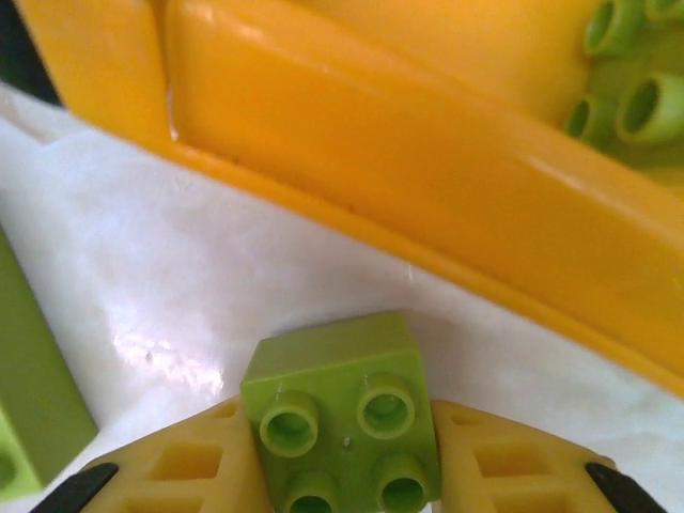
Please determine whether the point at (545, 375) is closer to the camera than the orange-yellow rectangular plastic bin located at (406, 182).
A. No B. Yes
A
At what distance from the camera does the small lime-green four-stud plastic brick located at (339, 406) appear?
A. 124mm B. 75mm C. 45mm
B
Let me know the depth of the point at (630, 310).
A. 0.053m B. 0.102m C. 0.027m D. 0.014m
A
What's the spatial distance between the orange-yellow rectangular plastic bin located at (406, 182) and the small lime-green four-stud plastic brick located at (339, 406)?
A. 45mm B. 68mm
A
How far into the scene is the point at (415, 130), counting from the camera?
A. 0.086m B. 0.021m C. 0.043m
C
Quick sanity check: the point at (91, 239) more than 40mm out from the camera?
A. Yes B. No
A
